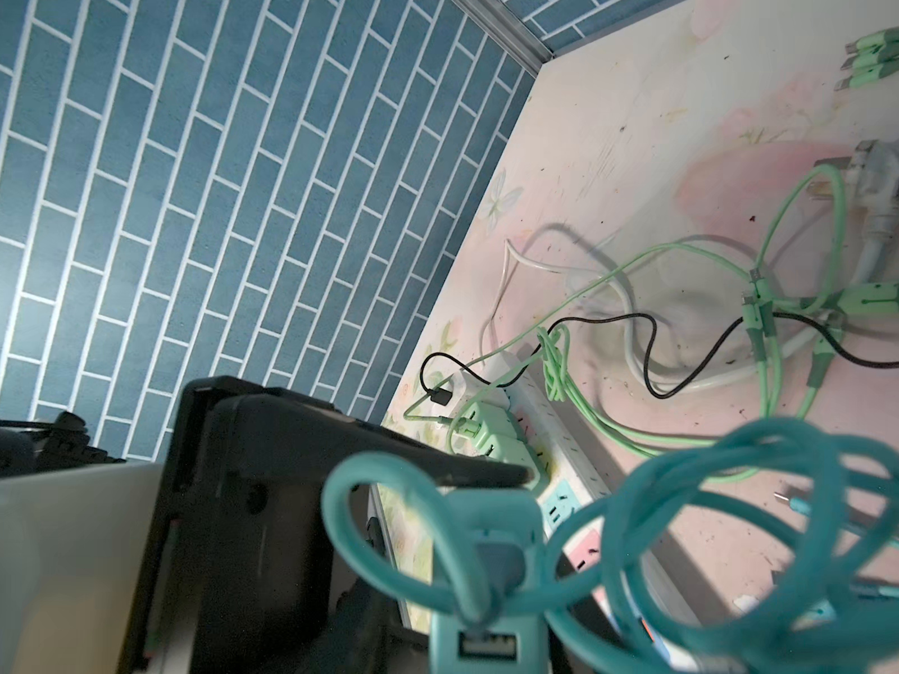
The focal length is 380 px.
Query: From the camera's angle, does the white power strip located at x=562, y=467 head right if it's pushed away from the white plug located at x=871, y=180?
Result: no
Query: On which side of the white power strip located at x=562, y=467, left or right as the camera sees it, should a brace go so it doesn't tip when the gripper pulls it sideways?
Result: left
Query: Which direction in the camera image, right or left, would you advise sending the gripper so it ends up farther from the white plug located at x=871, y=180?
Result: left
